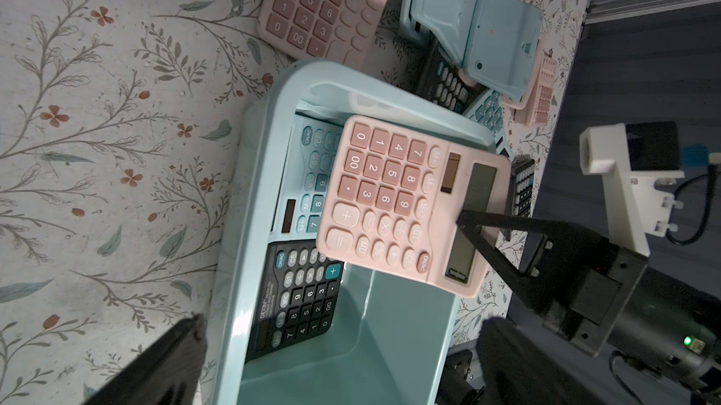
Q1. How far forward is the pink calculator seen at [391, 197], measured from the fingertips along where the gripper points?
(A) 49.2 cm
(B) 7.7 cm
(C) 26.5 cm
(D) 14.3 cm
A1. (D) 14.3 cm

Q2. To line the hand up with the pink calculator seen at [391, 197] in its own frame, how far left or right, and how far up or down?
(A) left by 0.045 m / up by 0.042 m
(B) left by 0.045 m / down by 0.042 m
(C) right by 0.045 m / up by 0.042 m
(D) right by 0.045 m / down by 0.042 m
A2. (D) right by 0.045 m / down by 0.042 m

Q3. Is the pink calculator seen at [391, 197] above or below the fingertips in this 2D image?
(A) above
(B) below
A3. (A) above

